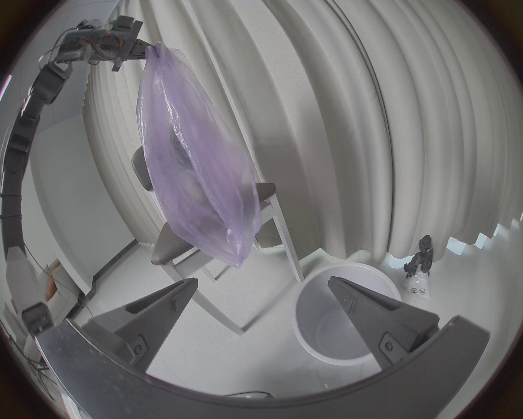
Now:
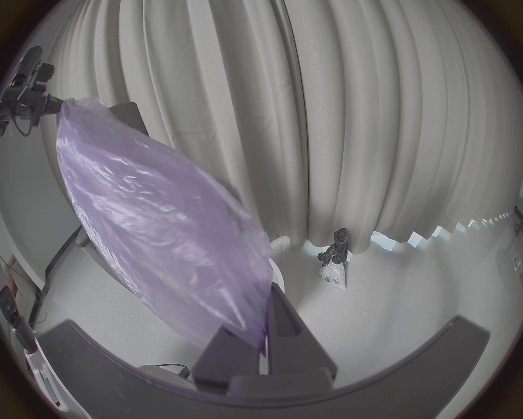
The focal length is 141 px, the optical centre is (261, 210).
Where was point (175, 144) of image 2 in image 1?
[257, 160]
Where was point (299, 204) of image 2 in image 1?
[388, 213]
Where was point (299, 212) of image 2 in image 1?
[386, 222]
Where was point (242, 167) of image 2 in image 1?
[330, 179]
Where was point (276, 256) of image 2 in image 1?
hidden
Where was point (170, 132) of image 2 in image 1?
[252, 146]
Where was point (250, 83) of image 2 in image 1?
[331, 96]
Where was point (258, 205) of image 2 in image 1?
[343, 218]
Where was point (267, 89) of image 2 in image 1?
[346, 101]
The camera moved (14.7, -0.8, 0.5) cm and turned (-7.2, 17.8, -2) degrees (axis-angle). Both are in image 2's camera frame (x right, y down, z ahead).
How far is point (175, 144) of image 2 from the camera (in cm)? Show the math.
Match in image 1: (257, 160)
Lens distortion: too large to triangulate
Depth by eye ≈ 39.6 cm
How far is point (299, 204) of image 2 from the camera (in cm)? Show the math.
Match in image 1: (388, 213)
Lens distortion: too large to triangulate
Depth by eye ≈ 44.7 cm
